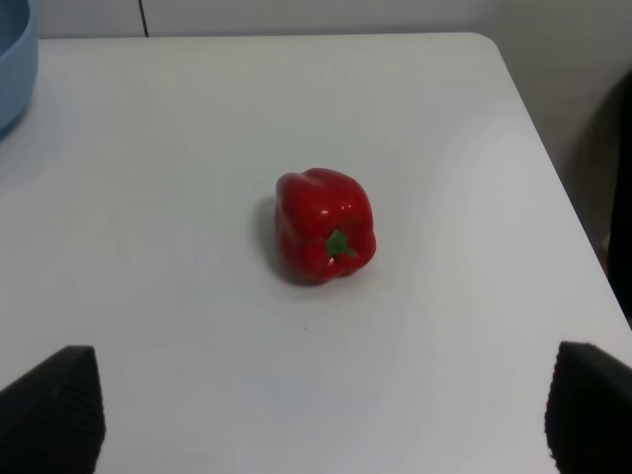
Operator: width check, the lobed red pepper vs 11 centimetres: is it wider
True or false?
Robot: False
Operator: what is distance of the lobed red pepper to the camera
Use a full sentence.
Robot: From the viewpoint of this photo, the lobed red pepper is 41.4 centimetres away.
